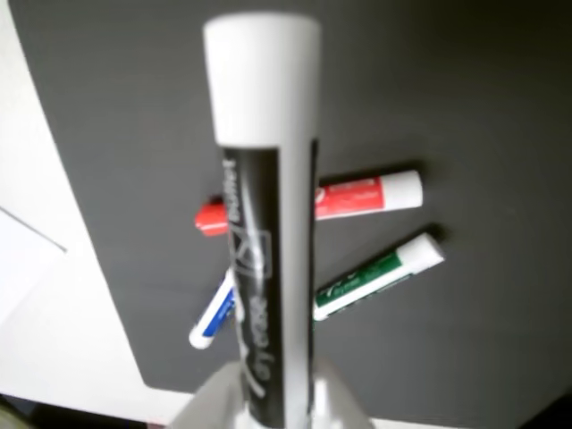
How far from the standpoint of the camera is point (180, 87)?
0.147m

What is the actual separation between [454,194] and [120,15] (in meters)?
0.179

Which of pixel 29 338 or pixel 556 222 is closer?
pixel 556 222

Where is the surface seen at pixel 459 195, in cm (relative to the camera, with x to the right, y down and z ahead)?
(9.3, -1.3, 16.4)

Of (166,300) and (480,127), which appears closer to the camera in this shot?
(480,127)

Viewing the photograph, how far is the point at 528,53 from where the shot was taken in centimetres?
12.1

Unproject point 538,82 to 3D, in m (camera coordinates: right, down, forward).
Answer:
(0.106, -0.057, 0.127)

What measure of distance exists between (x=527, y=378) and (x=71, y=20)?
39.6 cm

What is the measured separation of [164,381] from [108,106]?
0.310 m

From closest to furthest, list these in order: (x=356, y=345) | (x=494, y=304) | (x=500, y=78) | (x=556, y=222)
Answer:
(x=500, y=78) → (x=556, y=222) → (x=494, y=304) → (x=356, y=345)

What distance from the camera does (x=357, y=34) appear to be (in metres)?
0.127

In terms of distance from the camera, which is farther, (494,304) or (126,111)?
(494,304)

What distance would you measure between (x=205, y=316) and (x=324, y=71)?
18.9cm

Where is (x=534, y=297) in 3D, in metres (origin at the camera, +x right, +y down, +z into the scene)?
(0.163, 0.051, 0.201)

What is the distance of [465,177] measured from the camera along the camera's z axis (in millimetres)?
158

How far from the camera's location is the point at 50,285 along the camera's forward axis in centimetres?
25.4

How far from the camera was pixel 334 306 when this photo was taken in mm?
207

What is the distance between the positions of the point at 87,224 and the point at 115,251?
0.026 meters

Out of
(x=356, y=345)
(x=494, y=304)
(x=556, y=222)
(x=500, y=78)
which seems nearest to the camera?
(x=500, y=78)

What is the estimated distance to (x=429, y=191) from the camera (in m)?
0.165

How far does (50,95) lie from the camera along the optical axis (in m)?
0.154

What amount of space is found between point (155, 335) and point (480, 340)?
27.3 centimetres

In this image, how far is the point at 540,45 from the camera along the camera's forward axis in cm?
11.9
